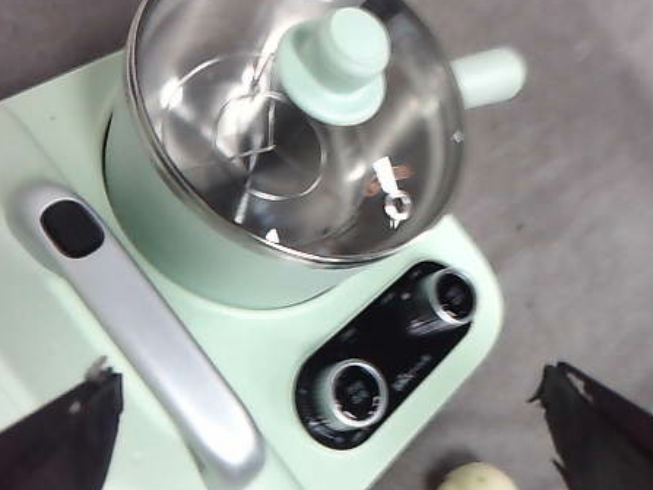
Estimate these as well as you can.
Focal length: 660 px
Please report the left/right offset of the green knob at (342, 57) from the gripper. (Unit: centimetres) My estimate is 0.2 centimeters right.
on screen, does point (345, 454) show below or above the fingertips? In the photo, point (345, 454) is below the fingertips.
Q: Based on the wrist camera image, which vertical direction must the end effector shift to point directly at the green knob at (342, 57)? It's up.
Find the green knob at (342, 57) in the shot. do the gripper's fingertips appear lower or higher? The gripper's fingertips are lower in the shot.
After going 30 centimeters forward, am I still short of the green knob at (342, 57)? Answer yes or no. No
